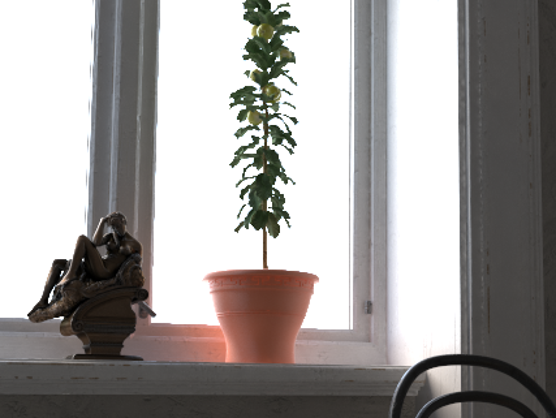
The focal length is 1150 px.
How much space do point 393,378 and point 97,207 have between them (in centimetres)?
78

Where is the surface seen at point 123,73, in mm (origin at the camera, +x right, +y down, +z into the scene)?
(-352, -312, 2774)

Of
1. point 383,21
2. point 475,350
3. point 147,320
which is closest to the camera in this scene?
point 475,350

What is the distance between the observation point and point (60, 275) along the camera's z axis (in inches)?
100

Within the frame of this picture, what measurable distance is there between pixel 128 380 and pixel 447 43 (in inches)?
42.4

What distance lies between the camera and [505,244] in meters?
2.63

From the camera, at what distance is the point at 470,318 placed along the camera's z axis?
2.58 metres

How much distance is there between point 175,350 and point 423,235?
646 millimetres

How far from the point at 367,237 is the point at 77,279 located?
0.79m

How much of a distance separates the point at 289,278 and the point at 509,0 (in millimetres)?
855

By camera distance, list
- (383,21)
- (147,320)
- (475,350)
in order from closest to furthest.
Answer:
(475,350), (147,320), (383,21)

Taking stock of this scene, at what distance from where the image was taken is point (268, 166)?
273 centimetres

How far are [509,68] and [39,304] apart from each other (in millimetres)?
1190

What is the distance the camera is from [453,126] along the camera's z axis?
8.82ft

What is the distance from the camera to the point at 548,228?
272 centimetres

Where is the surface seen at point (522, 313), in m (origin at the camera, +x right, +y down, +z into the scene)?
(0.56, 0.24, 2.62)

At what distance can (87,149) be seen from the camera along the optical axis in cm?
278

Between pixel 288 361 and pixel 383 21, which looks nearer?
pixel 288 361

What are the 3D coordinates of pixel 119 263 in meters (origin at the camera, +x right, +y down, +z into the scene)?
(-0.34, 0.12, 2.56)

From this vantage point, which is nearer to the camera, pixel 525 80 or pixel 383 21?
pixel 525 80

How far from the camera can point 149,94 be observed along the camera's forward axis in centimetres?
282

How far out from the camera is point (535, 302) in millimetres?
2635
